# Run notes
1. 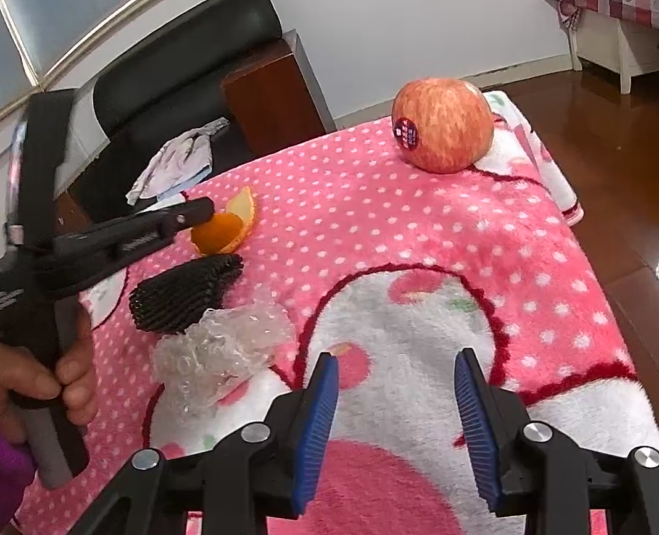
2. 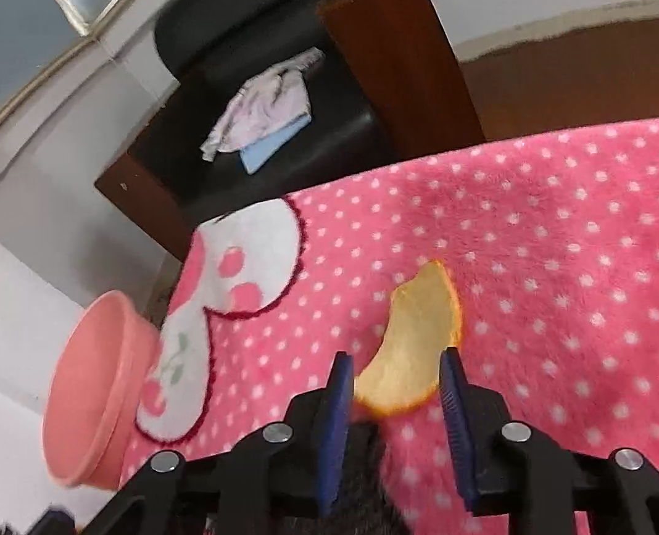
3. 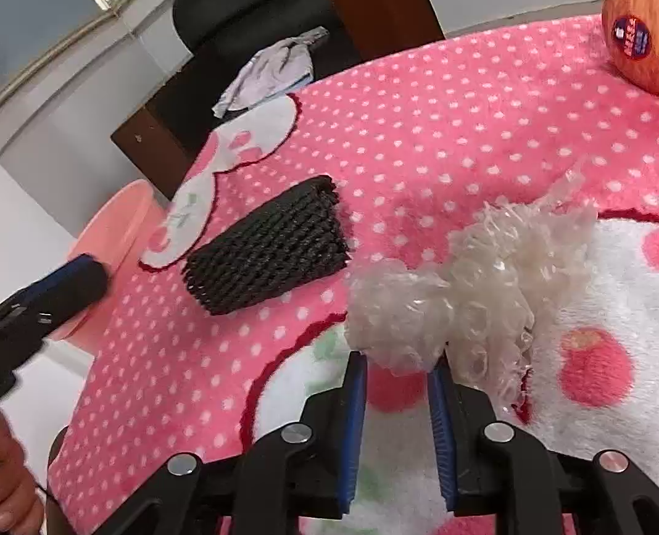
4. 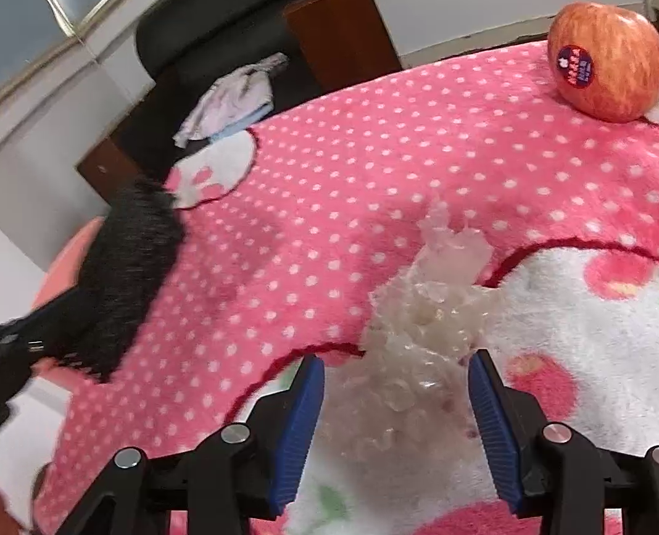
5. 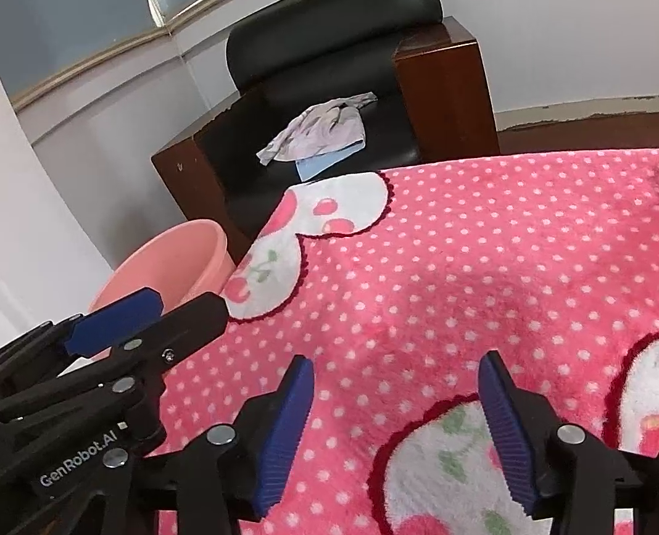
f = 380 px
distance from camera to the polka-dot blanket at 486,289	10in.
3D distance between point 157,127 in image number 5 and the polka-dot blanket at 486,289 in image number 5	61in.
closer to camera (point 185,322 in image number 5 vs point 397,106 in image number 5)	Point 185,322 in image number 5.
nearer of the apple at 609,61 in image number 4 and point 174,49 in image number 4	The apple at 609,61 in image number 4.
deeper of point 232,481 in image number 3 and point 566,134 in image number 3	Point 566,134 in image number 3.
